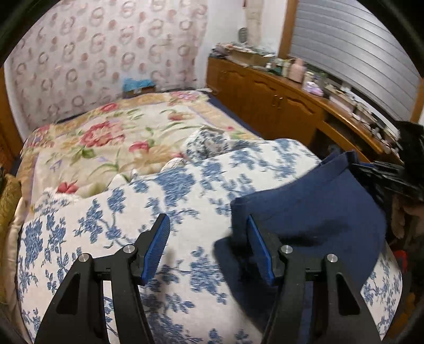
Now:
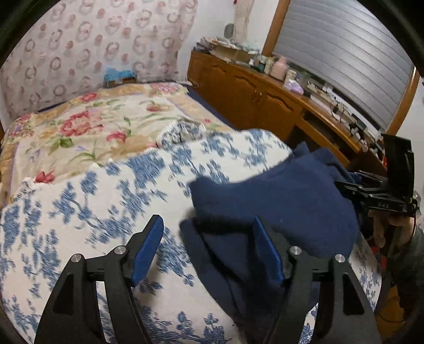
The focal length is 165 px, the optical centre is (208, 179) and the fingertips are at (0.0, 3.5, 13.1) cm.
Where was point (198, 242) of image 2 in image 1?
[233, 262]
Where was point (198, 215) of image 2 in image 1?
[235, 236]
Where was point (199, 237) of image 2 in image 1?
[234, 257]
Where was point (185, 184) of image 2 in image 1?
[216, 201]
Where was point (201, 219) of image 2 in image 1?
[238, 241]
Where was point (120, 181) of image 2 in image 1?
[149, 198]
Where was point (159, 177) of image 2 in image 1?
[189, 194]
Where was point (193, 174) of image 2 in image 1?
[224, 190]
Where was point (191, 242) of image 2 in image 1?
[226, 261]
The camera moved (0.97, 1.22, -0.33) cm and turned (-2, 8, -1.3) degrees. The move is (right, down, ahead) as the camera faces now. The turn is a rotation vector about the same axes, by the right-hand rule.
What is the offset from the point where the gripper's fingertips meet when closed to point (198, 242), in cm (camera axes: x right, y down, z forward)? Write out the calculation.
Same point in image 1: (233, 262)
Lens distortion: too large to triangulate
Depth ≈ 14.1 cm
Right of the camera ≈ -0.9 cm
Down from the camera ≈ 5.7 cm
Offset = (right, down, depth) − fingertips = (-0.9, 5.7, 14.1) − (0.0, 3.5, 13.1) = (-0.9, 2.2, 1.0) cm
Between the fingers? no
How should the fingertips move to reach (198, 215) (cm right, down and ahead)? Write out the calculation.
Same point in image 1: (235, 236)
Lens distortion: too large to triangulate
Depth ≈ 13.9 cm
Right of the camera = (x − centre x) × depth / focal length = (198 − 208) × 13.9 / 165 = -0.8 cm
Down from the camera = (y − centre y) × depth / focal length = (215 − 179) × 13.9 / 165 = 3.0 cm
Offset = (right, down, depth) − fingertips = (-0.8, 3.0, 13.9) − (0.0, 3.5, 13.1) = (-0.8, -0.5, 0.8) cm
Between the fingers? maybe
